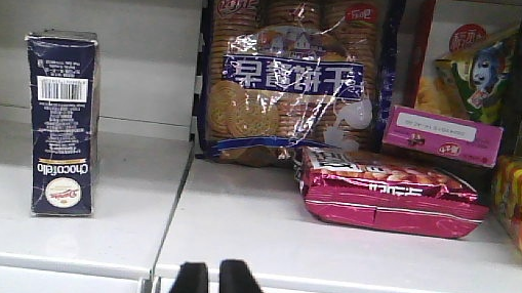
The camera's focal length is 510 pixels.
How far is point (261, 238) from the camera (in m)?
0.34
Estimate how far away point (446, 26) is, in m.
0.52
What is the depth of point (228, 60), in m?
0.51
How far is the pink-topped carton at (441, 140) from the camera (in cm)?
40.5
